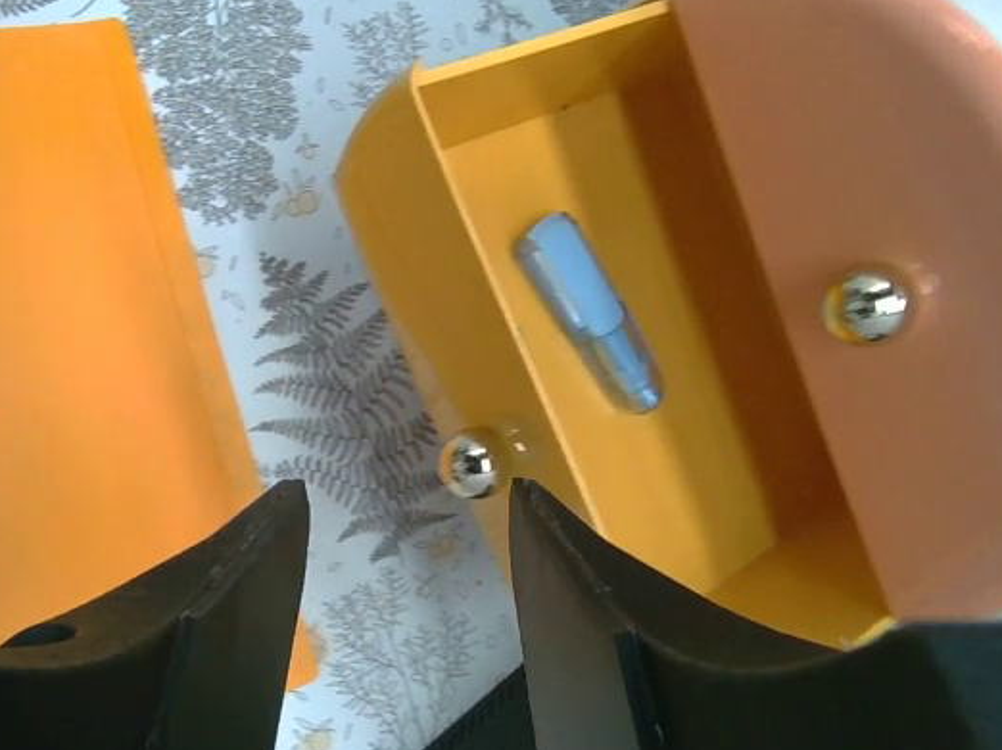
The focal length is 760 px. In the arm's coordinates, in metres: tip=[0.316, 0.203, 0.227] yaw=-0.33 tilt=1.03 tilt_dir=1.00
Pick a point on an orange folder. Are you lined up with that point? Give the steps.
Orange folder: pixel (22, 436)
Going straight down, the gripper lands at: (247, 489)
Gap right in the image ≈ -0.093 m
Gap up in the image ≈ 0.022 m
Image right, in the arm's axes = (cos(yaw), sin(yaw)) = (cos(-0.33), sin(-0.33)) = (0.946, -0.324)
Image up, in the arm's axes = (-sin(yaw), cos(yaw)) = (0.324, 0.946)
Move = gap right × image right + gap up × image up = -0.093 × (0.946, -0.324) + 0.022 × (0.324, 0.946) = (-0.081, 0.051) m
New position = tip + move = (0.316, 0.203) + (-0.081, 0.051) = (0.235, 0.254) m
Length of the move = √((-0.081)² + 0.051²) = 0.096 m
Lined up (within 0.02 m)? 0.096 ≥ 0.02, so no
